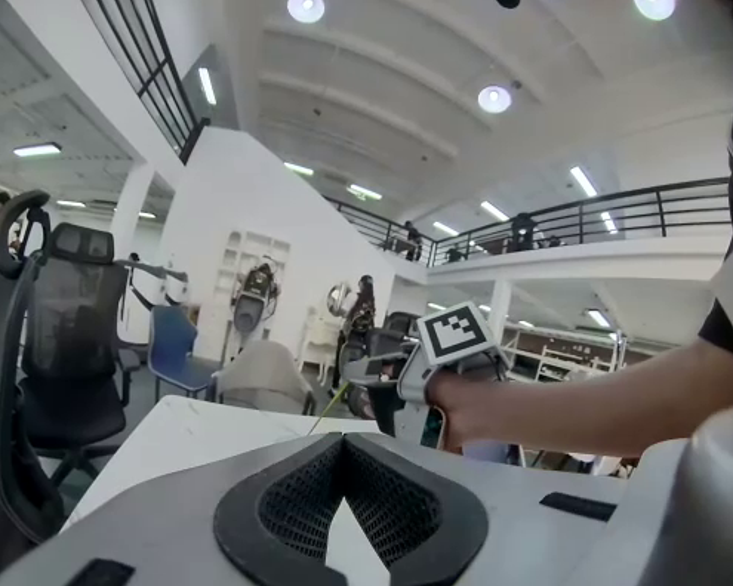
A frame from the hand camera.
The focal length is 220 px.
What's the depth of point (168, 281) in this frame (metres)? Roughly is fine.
2.03

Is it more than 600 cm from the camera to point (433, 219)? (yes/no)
yes

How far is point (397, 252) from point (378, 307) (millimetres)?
2583

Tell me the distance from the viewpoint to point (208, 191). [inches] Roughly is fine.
111

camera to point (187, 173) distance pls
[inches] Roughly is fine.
108

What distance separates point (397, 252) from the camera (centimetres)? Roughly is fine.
610

